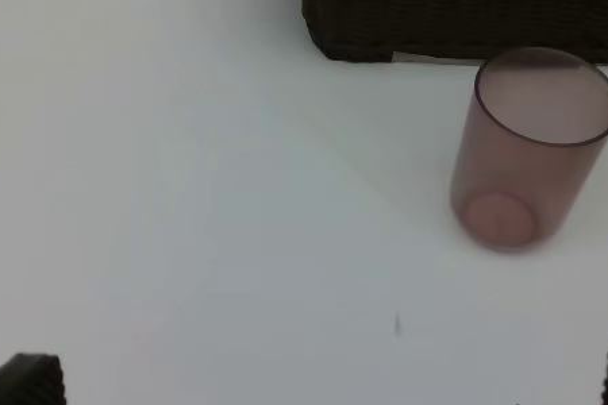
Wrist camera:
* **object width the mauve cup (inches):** 2.5
